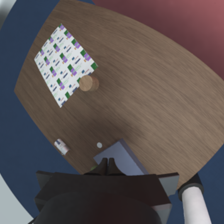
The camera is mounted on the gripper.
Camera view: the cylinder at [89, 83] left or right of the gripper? left
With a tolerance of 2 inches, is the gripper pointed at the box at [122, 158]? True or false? False
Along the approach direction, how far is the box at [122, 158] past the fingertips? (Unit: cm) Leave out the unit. 20.4
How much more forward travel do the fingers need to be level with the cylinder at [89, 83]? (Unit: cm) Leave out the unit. 23.2
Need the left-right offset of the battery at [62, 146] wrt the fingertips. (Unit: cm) left 19.0
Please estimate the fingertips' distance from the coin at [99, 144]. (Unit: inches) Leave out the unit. 11.0
